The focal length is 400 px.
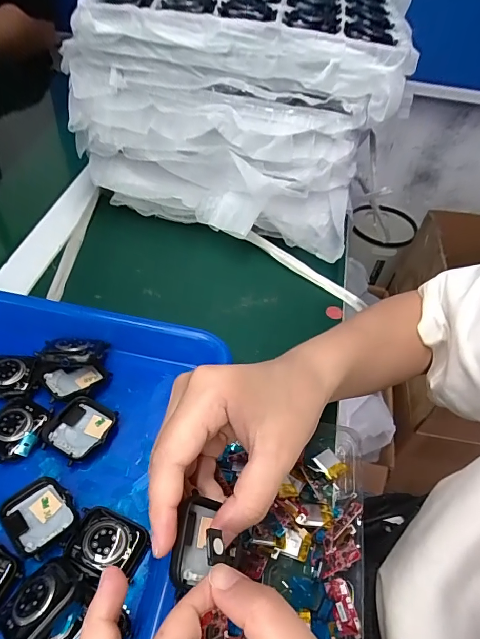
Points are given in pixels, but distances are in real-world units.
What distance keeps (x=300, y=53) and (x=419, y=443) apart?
73.2cm

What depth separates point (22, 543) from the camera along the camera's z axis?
20.1cm

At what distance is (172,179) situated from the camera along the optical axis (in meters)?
0.461

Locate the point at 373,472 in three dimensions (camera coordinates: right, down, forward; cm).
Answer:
(26.7, 31.7, 76.7)

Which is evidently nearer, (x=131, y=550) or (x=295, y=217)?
(x=131, y=550)

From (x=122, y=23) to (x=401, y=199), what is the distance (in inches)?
40.75

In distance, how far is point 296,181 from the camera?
1.426 feet

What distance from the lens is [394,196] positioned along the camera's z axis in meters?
1.264

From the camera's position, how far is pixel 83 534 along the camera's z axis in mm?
206

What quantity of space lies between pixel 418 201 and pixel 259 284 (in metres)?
1.022

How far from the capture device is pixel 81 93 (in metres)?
0.429

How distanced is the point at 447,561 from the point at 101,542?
214 mm

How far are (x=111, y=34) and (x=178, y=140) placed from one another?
0.092 m

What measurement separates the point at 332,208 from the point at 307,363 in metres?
0.251

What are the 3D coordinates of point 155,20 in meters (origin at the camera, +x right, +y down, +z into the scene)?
(-0.073, -0.236, 0.402)

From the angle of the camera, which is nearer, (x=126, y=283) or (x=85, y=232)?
(x=126, y=283)

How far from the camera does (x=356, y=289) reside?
3.451 ft

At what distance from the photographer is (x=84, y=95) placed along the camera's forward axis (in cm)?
42.9

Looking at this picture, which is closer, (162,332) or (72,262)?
(162,332)

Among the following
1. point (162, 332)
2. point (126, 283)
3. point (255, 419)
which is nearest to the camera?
point (255, 419)

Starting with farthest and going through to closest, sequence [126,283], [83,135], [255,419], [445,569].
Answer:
[83,135] > [126,283] > [445,569] > [255,419]

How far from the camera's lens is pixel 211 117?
41.7cm

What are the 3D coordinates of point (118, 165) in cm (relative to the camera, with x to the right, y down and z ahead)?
(-12.7, -14.7, 45.9)
